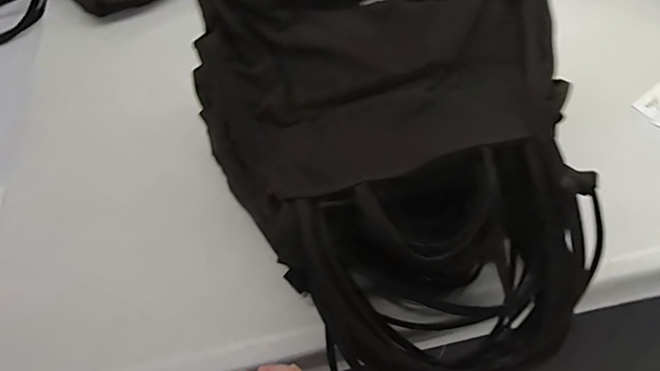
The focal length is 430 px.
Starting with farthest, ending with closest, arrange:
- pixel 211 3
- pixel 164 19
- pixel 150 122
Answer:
pixel 150 122 → pixel 164 19 → pixel 211 3

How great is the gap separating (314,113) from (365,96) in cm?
6.7

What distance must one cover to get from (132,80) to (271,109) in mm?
703

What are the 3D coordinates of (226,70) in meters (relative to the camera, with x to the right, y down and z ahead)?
(-0.124, -0.138, 0.521)

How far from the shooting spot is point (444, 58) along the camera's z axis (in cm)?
52.5

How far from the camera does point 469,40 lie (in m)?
0.519

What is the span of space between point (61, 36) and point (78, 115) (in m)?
0.188

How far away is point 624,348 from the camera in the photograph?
1110 millimetres

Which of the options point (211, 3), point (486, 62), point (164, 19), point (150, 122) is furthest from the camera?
point (150, 122)

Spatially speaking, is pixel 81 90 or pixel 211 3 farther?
pixel 81 90

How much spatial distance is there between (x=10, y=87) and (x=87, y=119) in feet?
0.528

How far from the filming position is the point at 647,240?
63.2 cm

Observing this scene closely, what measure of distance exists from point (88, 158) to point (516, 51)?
1.021 meters

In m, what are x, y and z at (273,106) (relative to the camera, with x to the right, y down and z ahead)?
(-0.066, -0.092, 0.503)

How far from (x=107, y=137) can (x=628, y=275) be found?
112.4 cm

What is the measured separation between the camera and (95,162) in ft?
3.656

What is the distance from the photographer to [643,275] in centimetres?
61.9

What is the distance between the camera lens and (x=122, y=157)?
1141 mm

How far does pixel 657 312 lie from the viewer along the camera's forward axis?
106.7 cm

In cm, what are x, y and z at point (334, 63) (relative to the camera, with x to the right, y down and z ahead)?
(0.5, -14.3, 50.4)

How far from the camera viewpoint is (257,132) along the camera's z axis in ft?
1.671

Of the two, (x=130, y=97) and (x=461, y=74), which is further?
(x=130, y=97)

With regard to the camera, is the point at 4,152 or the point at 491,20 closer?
the point at 491,20
